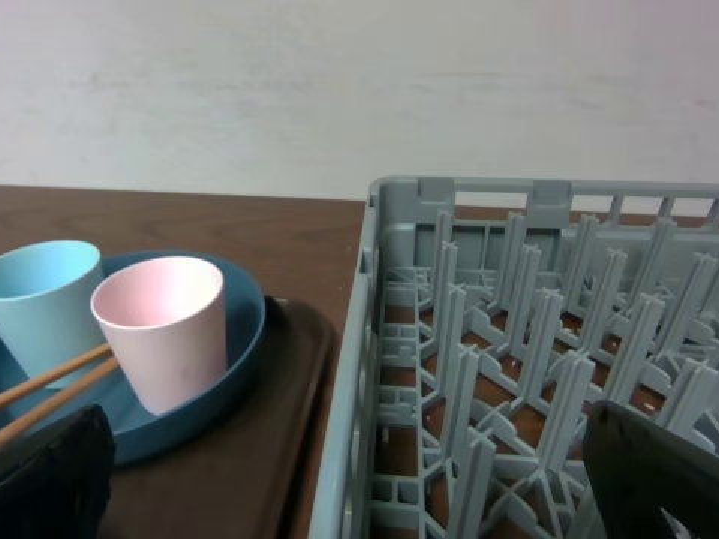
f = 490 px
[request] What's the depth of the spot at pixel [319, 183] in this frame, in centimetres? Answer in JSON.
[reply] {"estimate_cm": 59.7}
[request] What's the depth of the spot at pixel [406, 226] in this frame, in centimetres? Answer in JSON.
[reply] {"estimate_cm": 40.5}
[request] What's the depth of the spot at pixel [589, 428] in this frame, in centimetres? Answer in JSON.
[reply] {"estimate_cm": 9.7}
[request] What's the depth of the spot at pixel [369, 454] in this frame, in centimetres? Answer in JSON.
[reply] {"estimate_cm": 24.9}
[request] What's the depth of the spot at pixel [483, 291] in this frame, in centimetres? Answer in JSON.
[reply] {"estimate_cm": 41.2}
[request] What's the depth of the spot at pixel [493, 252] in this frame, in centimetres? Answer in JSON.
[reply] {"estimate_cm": 41.8}
